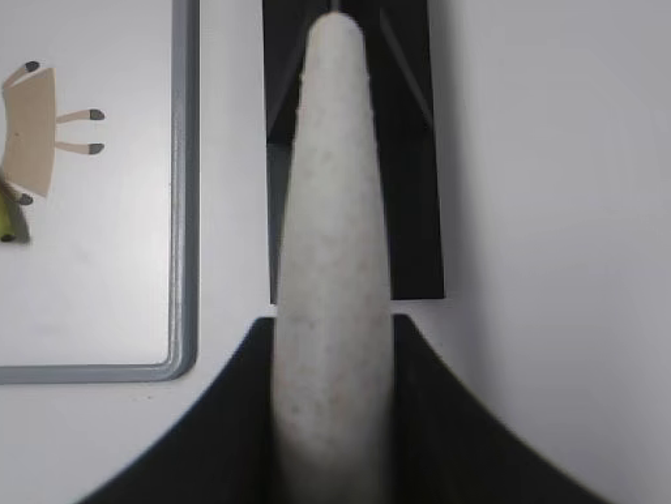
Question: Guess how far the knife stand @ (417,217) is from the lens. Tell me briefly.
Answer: 286 millimeters.

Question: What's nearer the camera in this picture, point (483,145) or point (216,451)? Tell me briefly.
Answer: Point (216,451), I think.

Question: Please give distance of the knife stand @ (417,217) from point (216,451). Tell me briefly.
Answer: Best guess: 219 millimeters.

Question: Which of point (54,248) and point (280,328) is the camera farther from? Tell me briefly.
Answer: Looks like point (54,248).

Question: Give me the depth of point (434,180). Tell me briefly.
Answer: It's roughly 287 millimeters from the lens.

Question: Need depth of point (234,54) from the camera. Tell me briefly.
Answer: Roughly 299 millimeters from the viewpoint.

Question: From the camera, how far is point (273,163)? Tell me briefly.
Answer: 291 millimeters.

